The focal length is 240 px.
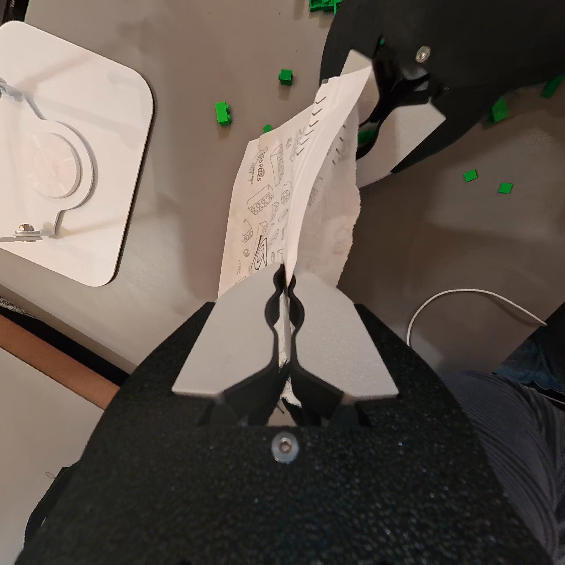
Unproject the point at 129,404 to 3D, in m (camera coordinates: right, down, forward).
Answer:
(-0.039, 0.031, 0.061)

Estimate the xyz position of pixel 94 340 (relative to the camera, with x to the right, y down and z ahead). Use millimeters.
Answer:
(-233, 72, 295)

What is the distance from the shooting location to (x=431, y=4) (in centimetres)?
9.5

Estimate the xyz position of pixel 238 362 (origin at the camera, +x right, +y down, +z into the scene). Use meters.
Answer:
(-0.013, 0.024, 0.072)

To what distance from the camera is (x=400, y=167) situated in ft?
0.515

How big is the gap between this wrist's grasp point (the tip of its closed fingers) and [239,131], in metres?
0.164

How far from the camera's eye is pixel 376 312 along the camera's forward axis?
250mm

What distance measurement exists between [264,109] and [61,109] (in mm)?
205

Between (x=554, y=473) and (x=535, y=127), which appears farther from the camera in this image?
(x=535, y=127)

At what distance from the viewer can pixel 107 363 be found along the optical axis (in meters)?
0.300

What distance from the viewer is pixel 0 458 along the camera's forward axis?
0.953 ft

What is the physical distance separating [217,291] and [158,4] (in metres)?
0.266

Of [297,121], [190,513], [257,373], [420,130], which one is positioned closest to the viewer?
[190,513]

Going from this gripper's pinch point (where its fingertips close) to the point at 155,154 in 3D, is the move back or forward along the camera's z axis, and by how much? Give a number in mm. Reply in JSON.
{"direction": "forward", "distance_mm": 96}

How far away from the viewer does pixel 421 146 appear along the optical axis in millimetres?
143

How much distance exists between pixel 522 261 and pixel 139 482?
317 millimetres

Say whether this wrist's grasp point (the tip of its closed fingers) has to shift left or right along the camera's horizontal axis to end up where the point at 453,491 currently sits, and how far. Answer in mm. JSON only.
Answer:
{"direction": "right", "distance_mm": 31}

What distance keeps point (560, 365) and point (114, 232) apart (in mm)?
596

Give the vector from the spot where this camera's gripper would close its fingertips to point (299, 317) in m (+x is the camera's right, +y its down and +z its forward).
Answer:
(0.006, 0.023, -0.047)

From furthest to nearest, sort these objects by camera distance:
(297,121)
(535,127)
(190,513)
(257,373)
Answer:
(535,127) → (297,121) → (257,373) → (190,513)

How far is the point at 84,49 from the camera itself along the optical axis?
0.730 feet

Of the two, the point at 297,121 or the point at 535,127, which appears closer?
the point at 297,121

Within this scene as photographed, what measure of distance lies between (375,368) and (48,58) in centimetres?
38.1

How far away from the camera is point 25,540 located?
0.720 ft

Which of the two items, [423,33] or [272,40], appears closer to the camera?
[423,33]

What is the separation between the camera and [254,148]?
218 mm

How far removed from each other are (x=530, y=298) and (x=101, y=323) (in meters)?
0.466
